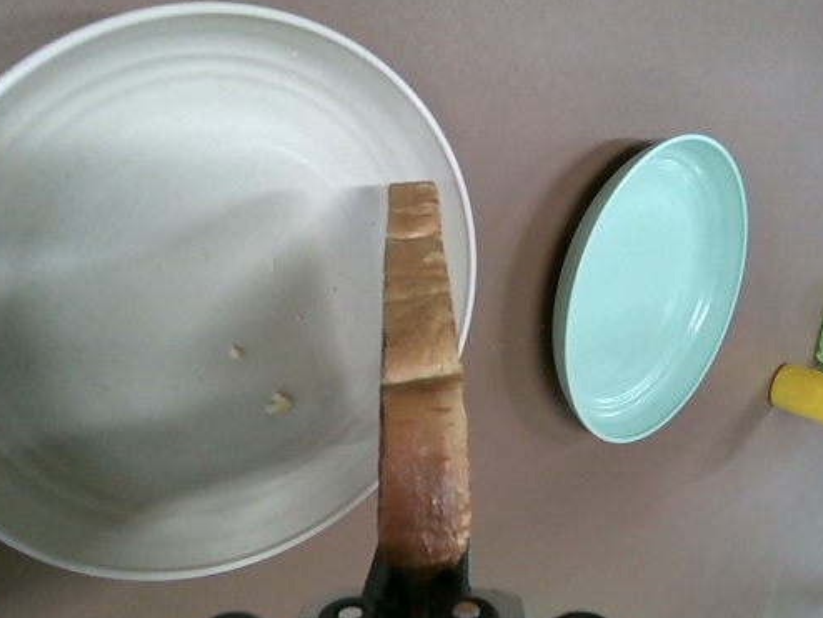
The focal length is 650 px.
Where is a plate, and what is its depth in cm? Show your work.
Position in the image: (155, 204)
Edges: (199, 4), (199, 573)
Size in pixels = 573 - 4 = 569 px
Real size ≈ 19.8 cm
Depth = focal length · real size / size in pixels = 650 · 19.8 / 569 = 22.6 cm
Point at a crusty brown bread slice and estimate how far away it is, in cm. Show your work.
Position in the image: (422, 502)
Edges: (382, 381), (462, 381)
Size in pixels = 462 - 382 = 80 px
Real size ≈ 1.7 cm
Depth = focal length · real size / size in pixels = 650 · 1.7 / 80 = 13.8 cm
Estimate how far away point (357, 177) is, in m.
0.261
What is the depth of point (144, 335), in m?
0.223
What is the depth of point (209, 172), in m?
0.224
